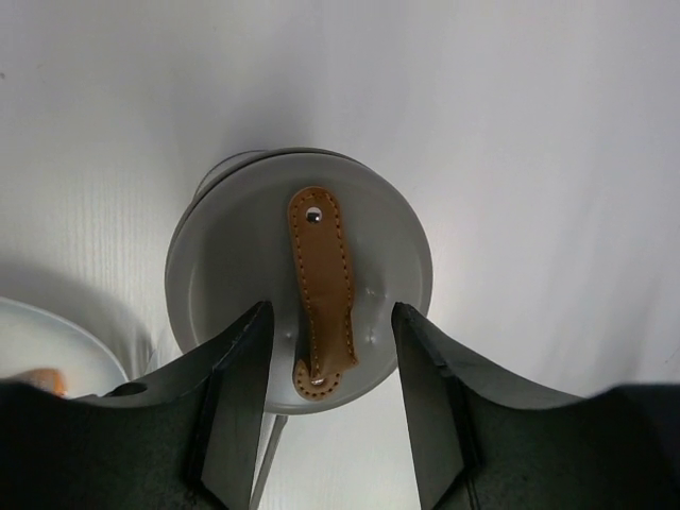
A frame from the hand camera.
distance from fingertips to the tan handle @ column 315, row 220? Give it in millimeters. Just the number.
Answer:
34
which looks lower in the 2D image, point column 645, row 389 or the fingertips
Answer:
point column 645, row 389
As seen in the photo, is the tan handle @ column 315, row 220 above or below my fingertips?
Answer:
above
